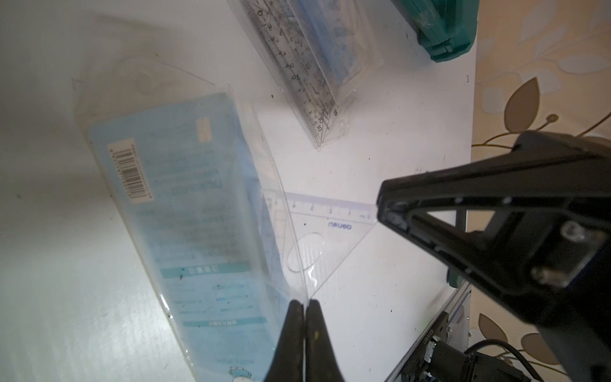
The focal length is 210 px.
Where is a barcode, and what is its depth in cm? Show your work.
Pixel: (122, 150)
Edges: (118, 176), (141, 168)
Size in pixels = sqrt((141 - 118)^2 + (176 - 168)^2) = 24 px
Real size: about 1.4 cm
Distance from the camera = focal length * real size / size in pixels = 210 * 1.4 / 24 = 12.2 cm
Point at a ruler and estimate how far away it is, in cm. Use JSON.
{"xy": [270, 15], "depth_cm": 16.7}
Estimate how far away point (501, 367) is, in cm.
35.6
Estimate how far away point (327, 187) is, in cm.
22.4
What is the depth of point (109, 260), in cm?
12.1
